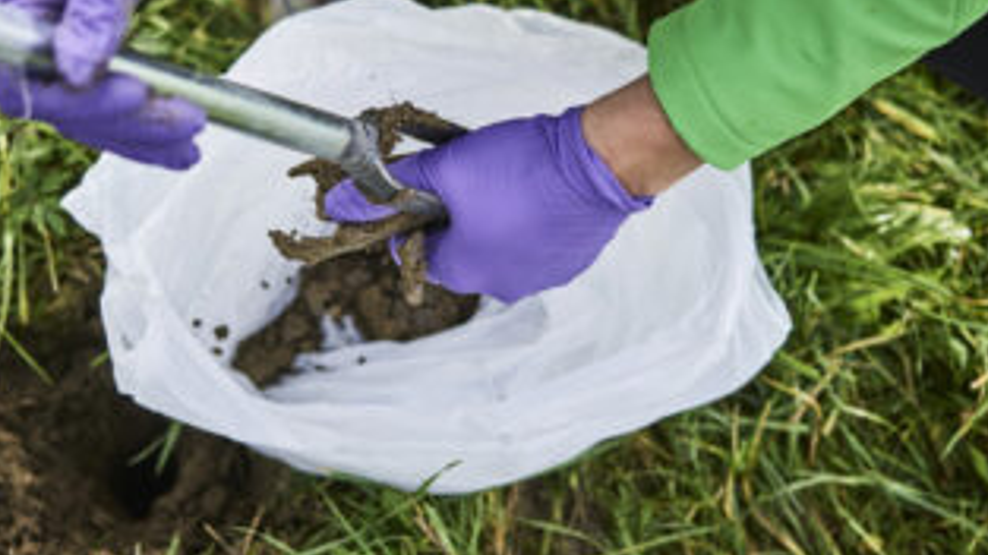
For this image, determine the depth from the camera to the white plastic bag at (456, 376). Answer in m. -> The camera is 1.000 m from the white plastic bag at (456, 376).
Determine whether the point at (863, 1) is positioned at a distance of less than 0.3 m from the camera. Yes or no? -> No.
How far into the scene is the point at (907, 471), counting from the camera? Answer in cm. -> Maybe 105.6 cm.
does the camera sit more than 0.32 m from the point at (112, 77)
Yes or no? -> Yes.
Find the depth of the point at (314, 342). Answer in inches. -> That's 40.7 in.
